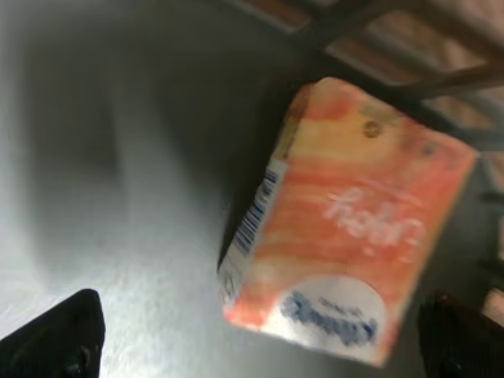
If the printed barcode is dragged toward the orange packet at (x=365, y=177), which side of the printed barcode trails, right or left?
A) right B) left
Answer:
B
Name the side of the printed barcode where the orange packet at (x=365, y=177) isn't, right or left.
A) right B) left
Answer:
B
